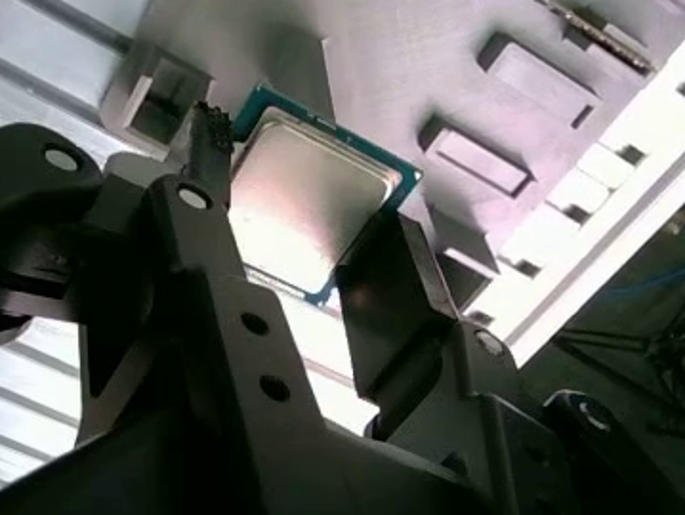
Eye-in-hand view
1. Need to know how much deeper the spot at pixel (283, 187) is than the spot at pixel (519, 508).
6.1cm.
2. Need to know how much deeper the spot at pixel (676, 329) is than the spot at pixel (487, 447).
136.5cm.
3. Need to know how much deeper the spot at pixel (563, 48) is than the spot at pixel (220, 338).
27.7cm.
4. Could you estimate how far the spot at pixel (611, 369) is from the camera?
150.0cm.
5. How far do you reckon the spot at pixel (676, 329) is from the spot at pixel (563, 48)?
123.3cm.
